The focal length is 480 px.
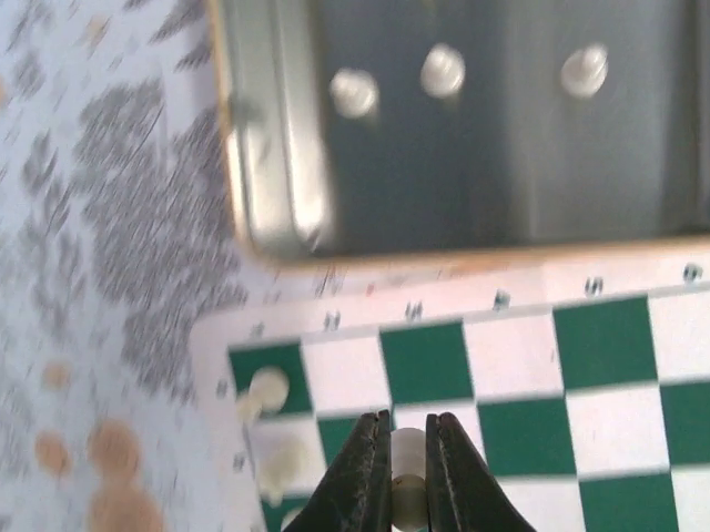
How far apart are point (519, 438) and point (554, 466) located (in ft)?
0.06

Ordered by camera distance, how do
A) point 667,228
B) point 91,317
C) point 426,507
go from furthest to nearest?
point 91,317, point 667,228, point 426,507

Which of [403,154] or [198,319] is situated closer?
[403,154]

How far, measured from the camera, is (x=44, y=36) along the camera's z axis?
24.2cm

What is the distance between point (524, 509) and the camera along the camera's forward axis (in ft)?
0.66

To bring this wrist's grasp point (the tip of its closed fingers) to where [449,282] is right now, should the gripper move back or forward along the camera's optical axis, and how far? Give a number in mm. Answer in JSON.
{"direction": "forward", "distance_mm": 106}

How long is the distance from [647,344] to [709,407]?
35 mm

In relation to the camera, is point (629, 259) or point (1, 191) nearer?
point (629, 259)

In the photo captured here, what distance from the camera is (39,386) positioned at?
0.27 m

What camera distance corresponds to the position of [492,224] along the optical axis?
19.2 cm

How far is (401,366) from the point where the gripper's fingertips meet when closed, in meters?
0.12

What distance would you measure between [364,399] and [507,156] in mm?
122

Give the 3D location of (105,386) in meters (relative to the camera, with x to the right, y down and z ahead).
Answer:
(-0.127, 0.062, 0.257)

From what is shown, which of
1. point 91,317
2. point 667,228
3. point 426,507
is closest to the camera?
point 426,507

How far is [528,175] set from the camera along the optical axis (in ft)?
0.61

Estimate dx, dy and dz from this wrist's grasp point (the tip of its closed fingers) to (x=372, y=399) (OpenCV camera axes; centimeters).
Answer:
(-0.2, 2.6, 12.2)

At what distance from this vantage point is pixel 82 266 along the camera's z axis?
25.2 centimetres

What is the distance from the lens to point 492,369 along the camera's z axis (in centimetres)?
20.0

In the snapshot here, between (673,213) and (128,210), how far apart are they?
0.24 m

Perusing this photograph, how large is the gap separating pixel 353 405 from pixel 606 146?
6.00 inches

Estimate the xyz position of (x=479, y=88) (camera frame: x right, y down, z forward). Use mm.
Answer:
(50, -71, 186)

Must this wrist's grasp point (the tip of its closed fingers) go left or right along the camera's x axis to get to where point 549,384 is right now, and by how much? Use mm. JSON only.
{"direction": "right", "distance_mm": 71}

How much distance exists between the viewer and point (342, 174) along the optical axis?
208 millimetres

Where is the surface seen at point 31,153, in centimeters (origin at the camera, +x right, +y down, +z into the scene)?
(-16.0, -5.6, 25.2)

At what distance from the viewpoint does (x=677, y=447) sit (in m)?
0.18

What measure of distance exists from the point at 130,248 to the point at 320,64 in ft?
0.42

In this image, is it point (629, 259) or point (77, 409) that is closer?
point (629, 259)
